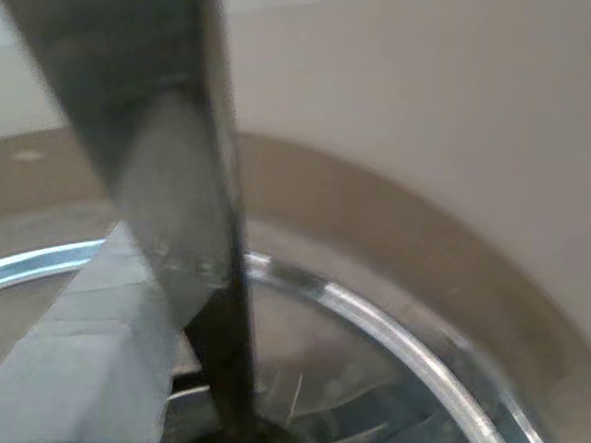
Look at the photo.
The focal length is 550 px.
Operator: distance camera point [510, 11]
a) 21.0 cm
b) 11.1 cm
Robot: a
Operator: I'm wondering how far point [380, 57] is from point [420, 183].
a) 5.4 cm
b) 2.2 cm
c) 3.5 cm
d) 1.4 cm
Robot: a
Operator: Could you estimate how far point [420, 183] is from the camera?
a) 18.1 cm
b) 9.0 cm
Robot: a
